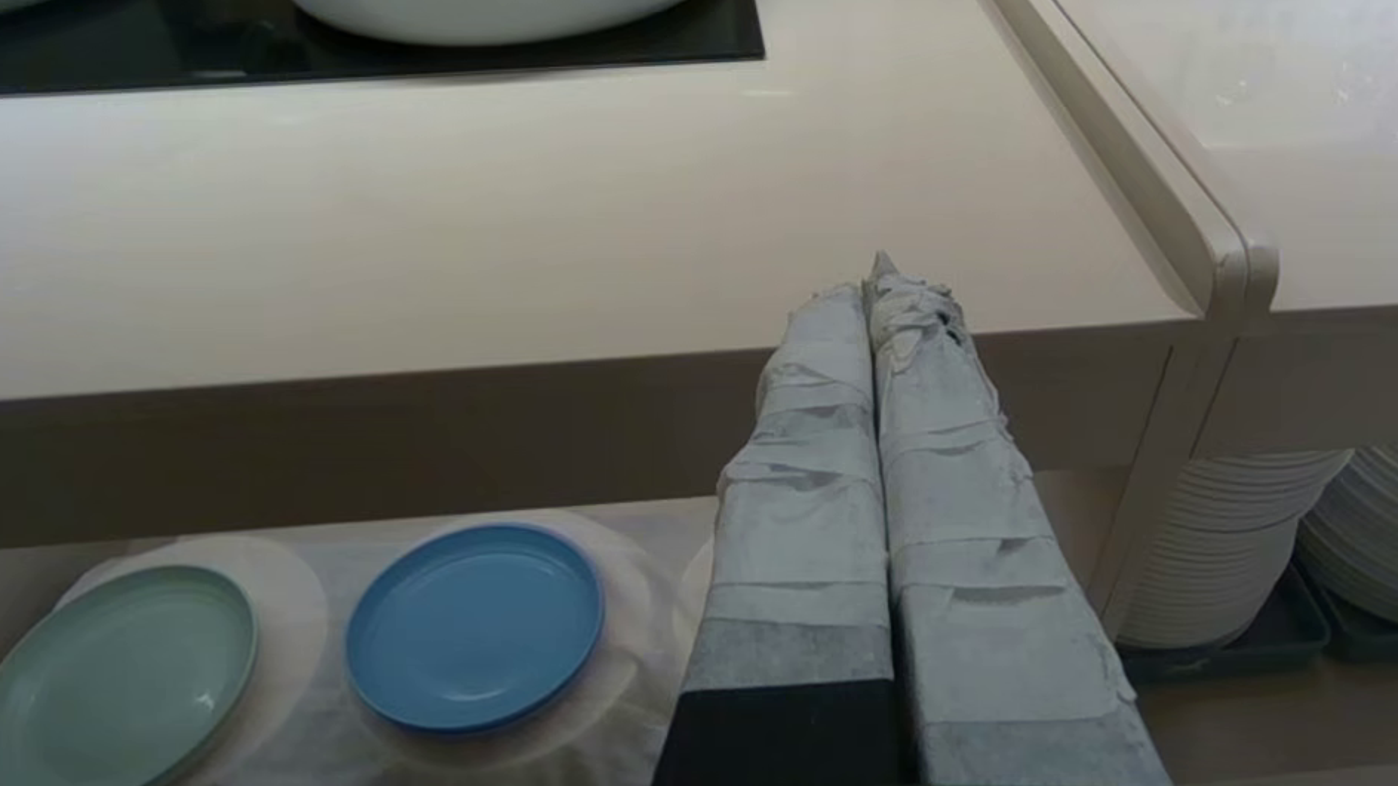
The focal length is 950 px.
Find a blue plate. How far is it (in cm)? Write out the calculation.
Pixel: (472, 635)
Opposite edges: (349, 661), (602, 598)
Size in pixels = √((602 − 349)² + (661 − 598)²) = 261 px
Real size ≈ 19.0 cm
Distance = focal length × real size ÷ size in pixels = 950 × 19.0 ÷ 261 = 69.2 cm
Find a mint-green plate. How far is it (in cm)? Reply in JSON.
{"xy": [110, 694], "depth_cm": 70.3}
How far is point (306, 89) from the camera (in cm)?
54.8
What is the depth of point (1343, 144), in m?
0.50
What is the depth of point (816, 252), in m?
0.43
